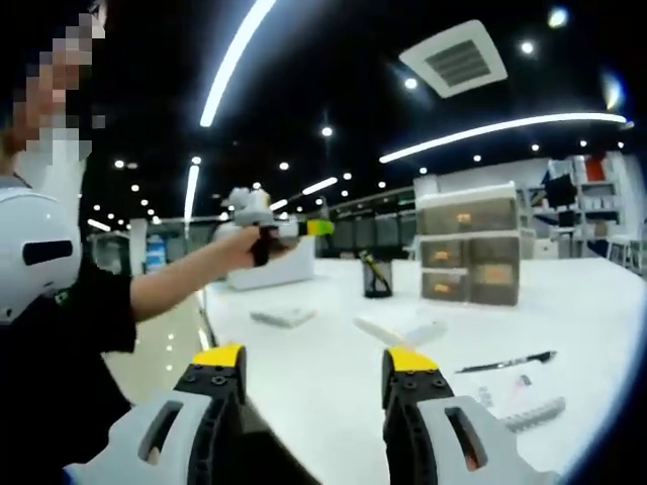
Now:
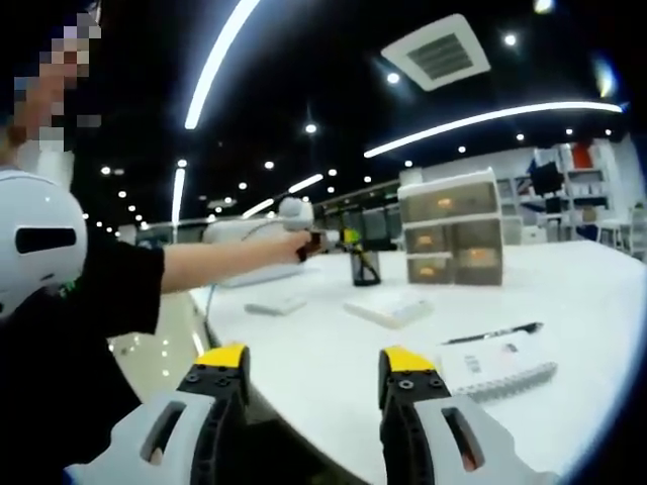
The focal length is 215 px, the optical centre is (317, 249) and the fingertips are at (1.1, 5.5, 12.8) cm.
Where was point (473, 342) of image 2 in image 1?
[487, 371]
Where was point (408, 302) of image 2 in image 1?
[421, 321]
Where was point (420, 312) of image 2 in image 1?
[432, 333]
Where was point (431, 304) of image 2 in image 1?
[444, 324]
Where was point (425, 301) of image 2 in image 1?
[438, 321]
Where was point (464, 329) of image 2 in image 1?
[478, 356]
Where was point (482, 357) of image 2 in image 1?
[495, 389]
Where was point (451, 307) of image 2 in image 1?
[465, 329]
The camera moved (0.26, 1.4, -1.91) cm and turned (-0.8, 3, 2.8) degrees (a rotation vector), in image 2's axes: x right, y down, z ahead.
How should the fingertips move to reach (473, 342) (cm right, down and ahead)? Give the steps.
Match in image 1: (487, 371)
Lens distortion: too large to triangulate
Depth: about 16.8 cm
Right of the camera: about 16.7 cm
Down from the camera: about 9.9 cm
From the fingertips = (right, down, depth) - fingertips = (16.7, 9.9, 16.8) - (1.1, 5.5, 12.8) = (15.6, 4.4, 4.0) cm
Between the fingers? no
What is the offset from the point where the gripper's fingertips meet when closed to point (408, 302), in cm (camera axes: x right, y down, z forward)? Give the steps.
Match in image 1: (421, 321)
Lens distortion: too large to triangulate
Depth: about 31.8 cm
Right of the camera: about 14.8 cm
Down from the camera: about 8.6 cm
From the fingertips = (right, down, depth) - fingertips = (14.8, 8.6, 31.8) - (1.1, 5.5, 12.8) = (13.7, 3.1, 19.0) cm
Between the fingers? no
